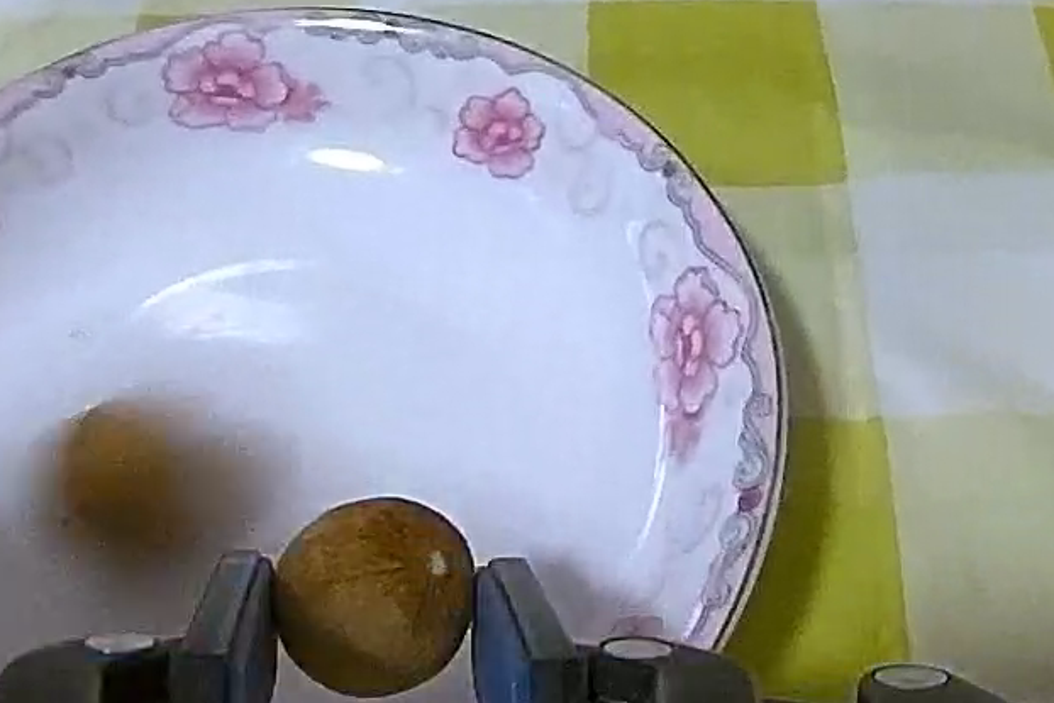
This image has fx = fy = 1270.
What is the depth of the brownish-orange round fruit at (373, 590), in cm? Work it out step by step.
Actual size ≈ 2.2 cm
Opposite edges: (373, 500), (373, 695)
Apparent size = 695 − 500 = 195 px
Depth = focal length × actual size / apparent size = 1270 × 2.2 / 195 = 14.3 cm
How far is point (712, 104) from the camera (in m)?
0.271
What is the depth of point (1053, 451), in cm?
21.1
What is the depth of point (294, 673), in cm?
20.0
